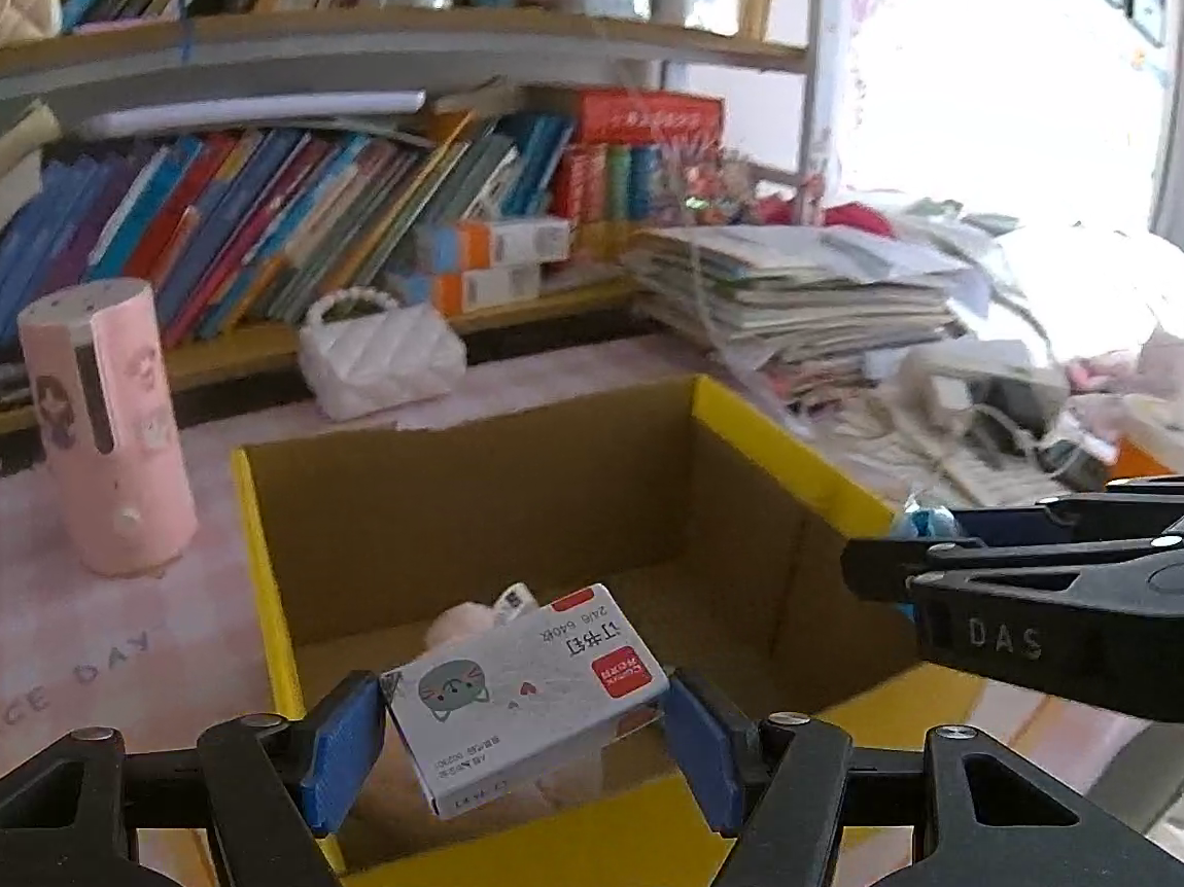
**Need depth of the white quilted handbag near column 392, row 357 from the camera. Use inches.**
I'd say 23.5 in.

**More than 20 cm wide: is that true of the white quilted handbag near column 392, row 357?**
nope

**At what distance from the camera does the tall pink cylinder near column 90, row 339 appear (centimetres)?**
Looks like 34.3 cm.

